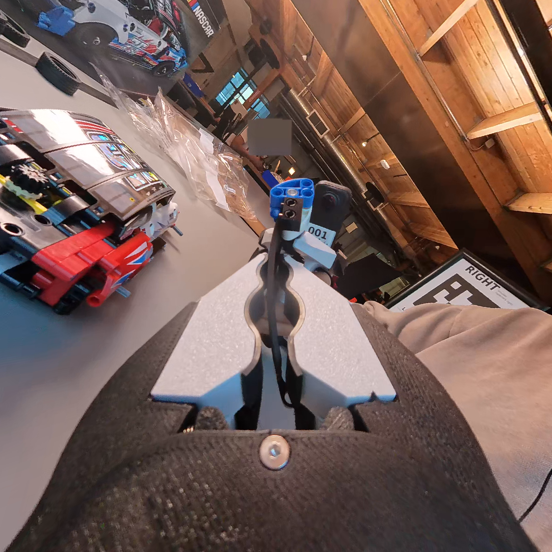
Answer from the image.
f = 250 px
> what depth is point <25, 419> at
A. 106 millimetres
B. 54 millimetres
A
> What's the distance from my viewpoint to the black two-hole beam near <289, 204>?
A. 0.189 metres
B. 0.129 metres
B
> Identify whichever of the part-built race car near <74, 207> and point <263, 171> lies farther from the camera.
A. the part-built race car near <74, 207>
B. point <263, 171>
B
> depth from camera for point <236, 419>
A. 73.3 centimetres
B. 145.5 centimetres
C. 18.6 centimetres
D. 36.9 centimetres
C
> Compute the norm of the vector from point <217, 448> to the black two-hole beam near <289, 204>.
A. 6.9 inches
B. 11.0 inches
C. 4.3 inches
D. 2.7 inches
C
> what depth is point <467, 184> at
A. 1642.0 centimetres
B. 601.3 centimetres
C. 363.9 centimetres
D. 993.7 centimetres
C
